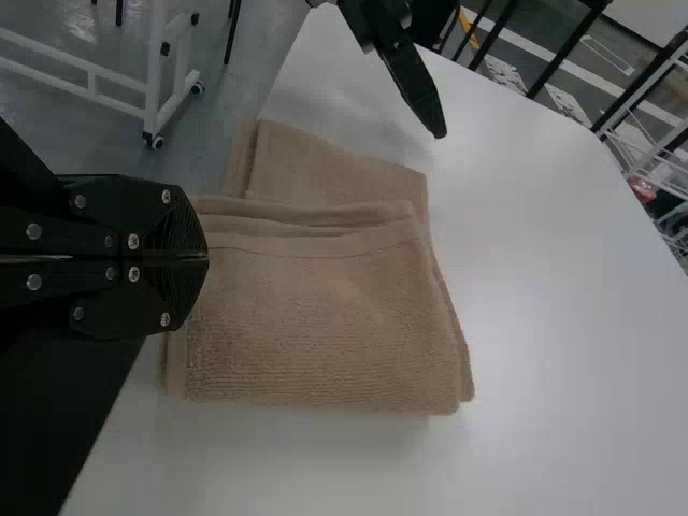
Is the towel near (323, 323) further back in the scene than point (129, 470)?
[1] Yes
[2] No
1
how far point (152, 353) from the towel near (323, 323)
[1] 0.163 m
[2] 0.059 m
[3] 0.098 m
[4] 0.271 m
3
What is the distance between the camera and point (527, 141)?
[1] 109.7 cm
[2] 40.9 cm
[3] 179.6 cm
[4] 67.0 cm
4
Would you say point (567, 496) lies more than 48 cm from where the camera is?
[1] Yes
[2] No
2
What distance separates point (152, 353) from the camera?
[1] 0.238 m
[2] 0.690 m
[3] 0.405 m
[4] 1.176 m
1
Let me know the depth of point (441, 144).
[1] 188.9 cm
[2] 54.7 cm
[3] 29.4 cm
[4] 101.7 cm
2
